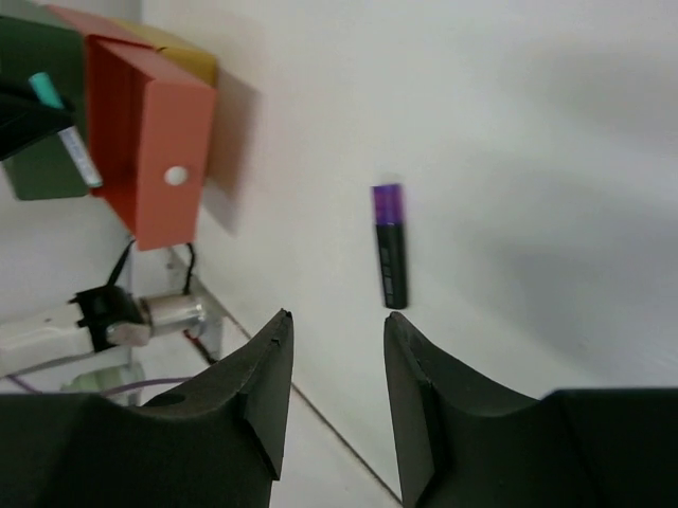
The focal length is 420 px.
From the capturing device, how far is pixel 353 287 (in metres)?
0.402

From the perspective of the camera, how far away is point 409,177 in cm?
33.4

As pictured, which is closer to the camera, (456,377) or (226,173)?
(456,377)

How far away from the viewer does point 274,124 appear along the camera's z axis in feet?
1.504

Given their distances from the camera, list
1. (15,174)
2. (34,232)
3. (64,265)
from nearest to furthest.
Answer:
(15,174) < (34,232) < (64,265)

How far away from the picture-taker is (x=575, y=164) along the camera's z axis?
244mm

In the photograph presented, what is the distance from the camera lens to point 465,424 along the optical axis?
0.174ft

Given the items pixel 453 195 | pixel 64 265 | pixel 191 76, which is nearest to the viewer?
pixel 453 195

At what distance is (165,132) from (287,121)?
122 millimetres

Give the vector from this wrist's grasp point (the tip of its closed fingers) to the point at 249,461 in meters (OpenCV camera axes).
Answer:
(-0.015, 0.016, -0.073)

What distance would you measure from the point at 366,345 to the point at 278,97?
0.277 metres

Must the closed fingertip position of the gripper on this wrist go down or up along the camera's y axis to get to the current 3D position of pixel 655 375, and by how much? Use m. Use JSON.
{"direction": "down", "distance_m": 0.043}

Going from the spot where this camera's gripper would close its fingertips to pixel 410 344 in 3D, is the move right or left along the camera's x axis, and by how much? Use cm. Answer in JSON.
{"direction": "right", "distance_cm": 1.9}

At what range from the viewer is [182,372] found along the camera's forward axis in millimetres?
776

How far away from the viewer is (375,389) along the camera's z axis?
0.399 metres

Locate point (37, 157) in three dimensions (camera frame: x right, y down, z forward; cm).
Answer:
(-34.2, -11.3, 45.6)

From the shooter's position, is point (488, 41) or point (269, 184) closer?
point (488, 41)

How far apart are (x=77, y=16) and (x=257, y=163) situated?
10.67 inches

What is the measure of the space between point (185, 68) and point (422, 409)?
1.763 feet

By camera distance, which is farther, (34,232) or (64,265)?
(64,265)

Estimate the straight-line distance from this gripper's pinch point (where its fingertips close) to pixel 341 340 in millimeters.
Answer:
285

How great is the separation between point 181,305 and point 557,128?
1.828ft

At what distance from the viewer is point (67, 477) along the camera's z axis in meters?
0.032

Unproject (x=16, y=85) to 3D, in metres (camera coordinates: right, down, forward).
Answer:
(-0.286, -0.151, 0.357)

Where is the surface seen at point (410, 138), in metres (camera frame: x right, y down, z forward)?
(0.050, -0.095, 0.328)

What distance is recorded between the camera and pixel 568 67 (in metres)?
0.239

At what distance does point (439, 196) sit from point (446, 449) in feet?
0.890
